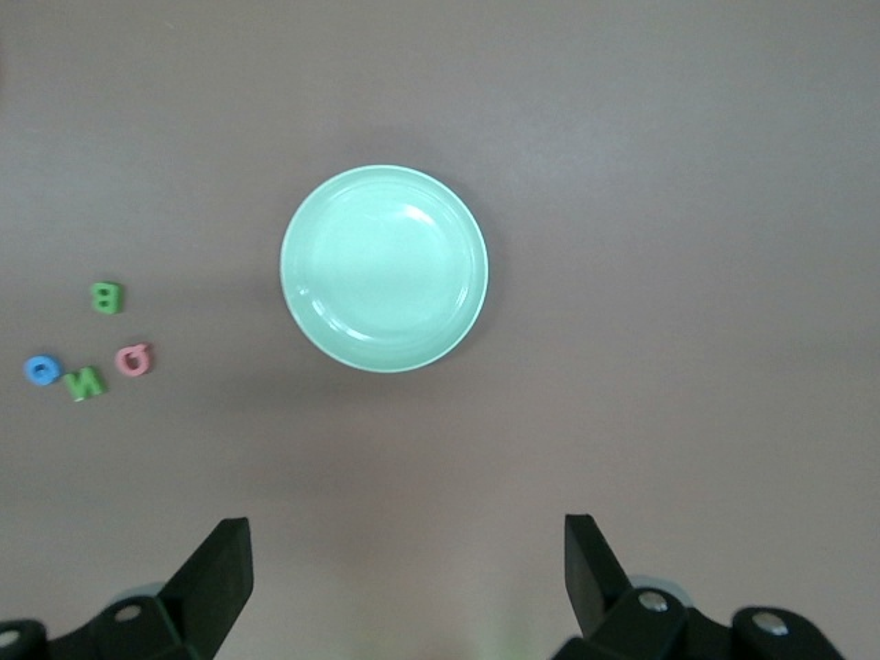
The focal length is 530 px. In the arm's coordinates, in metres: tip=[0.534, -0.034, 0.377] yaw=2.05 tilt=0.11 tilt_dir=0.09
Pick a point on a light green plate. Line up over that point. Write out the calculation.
Light green plate: at (382, 250)
Going straight down, the gripper lands at: (444, 309)
Offset right in the picture ≈ -0.060 m
Offset up in the picture ≈ 0.060 m
Picture right, in the arm's axes = (cos(yaw), sin(yaw)) = (cos(2.05), sin(2.05)) = (-0.461, 0.887)
Picture up, in the arm's axes = (-sin(yaw), cos(yaw)) = (-0.887, -0.461)
Move = offset right · picture right + offset up · picture up = -0.060 · (-0.461, 0.887) + 0.060 · (-0.887, -0.461) = (-0.026, -0.081) m
New position = tip + move = (0.534, -0.034) + (-0.026, -0.081) = (0.508, -0.115) m
Distance to move = √((-0.026)² + (-0.081)²) = 0.085 m
Already lined up (within 0.02 m)? 0.085 ≥ 0.02, so no
